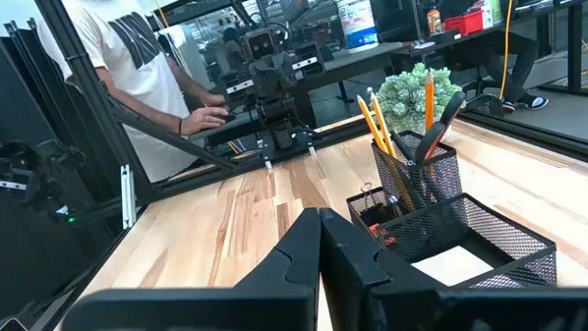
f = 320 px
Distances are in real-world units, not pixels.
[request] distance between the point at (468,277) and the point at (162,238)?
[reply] 18.3 inches
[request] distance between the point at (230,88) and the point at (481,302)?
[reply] 22.1 inches
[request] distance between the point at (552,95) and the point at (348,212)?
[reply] 128.6 inches
